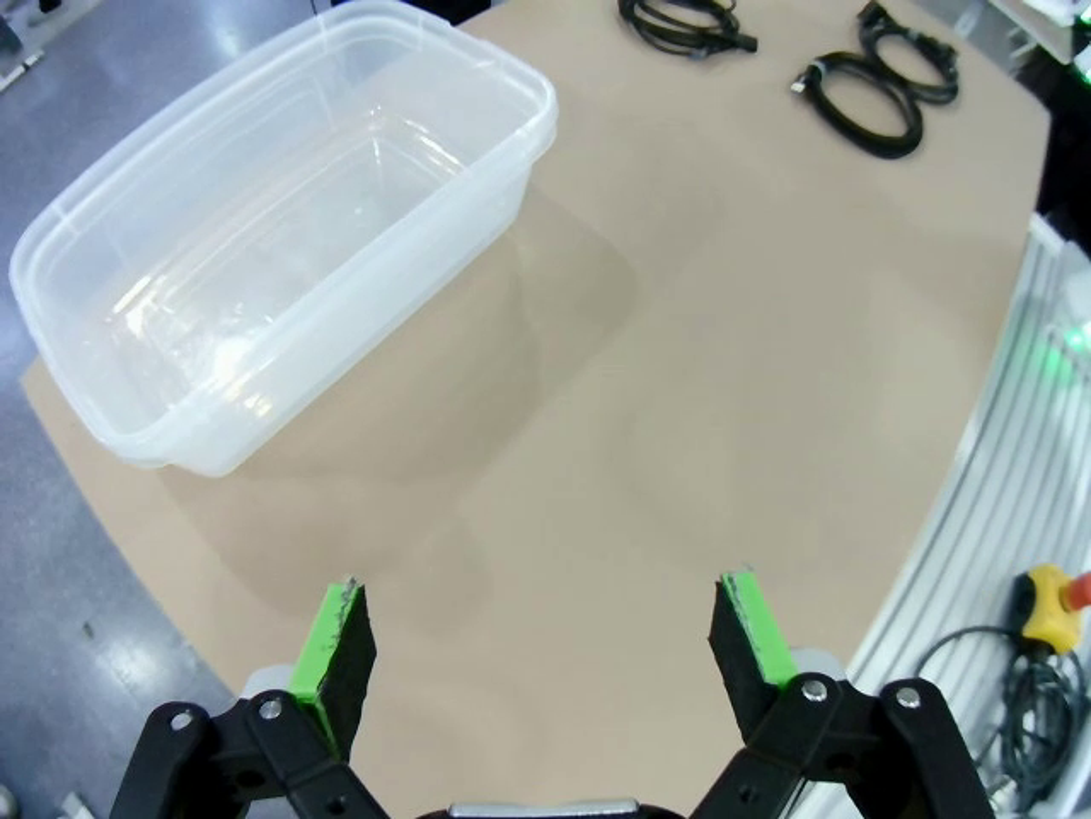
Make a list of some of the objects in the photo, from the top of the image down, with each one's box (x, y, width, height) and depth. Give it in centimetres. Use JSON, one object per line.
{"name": "clear plastic bin", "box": [10, 0, 547, 476], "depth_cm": 40.5}
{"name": "coiled black cable", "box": [619, 0, 138, 60], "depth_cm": 54.1}
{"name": "coiled black cable", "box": [857, 2, 103, 104], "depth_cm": 60.6}
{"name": "coiled black cable", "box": [791, 51, 133, 108], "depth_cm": 52.7}

